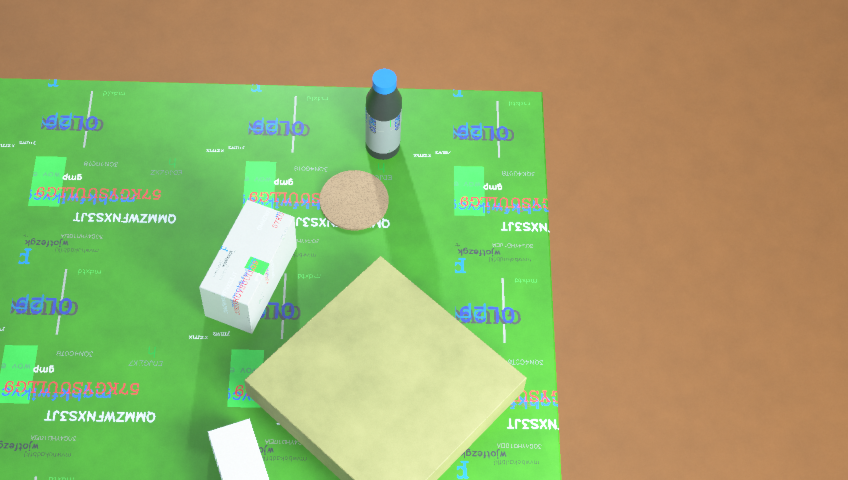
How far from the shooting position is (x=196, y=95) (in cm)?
191.9

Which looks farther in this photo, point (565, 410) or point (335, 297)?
point (565, 410)

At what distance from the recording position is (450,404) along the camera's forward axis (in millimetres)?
1663

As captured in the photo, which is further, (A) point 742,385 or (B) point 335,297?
(A) point 742,385

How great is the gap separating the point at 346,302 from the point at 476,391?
0.194 meters

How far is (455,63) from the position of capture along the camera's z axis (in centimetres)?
301.4

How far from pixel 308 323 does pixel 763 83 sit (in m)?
1.628

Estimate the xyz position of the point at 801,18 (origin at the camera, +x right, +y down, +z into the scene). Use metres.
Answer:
(0.827, -0.485, 3.114)

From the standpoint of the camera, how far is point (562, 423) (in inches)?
102.83

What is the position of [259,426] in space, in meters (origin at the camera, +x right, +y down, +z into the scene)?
(-0.195, 0.221, 1.684)

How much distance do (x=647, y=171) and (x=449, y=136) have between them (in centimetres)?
108.0

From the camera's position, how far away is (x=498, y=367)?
1689 millimetres

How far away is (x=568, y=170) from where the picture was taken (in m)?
2.890

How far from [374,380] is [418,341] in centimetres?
7.3

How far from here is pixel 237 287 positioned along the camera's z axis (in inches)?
66.50

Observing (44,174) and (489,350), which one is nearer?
(489,350)

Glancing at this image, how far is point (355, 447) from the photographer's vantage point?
1.632m
